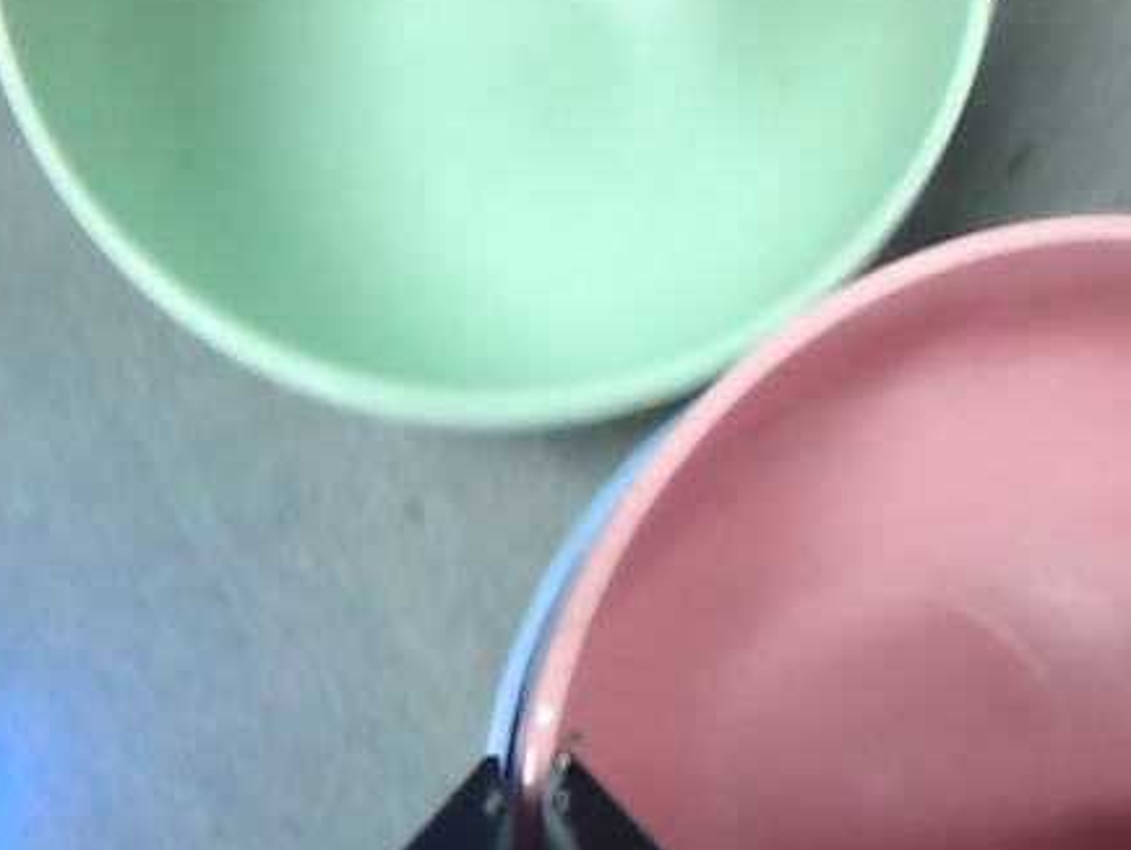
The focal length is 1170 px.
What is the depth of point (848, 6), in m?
0.205
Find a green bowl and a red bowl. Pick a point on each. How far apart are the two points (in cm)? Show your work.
Green bowl: at (480, 147), depth ≈ 23.8 cm
Red bowl: at (975, 621), depth ≈ 17.6 cm
Gap across the image ≈ 12.0 cm
Depth gap = 23.8 - 17.6 = 6.2 cm
Distance = √(gap across the image² + depth gap²) = √(12.0² + 6.2²) = 13.5 cm
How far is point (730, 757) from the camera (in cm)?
17.2
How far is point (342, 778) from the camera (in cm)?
23.7
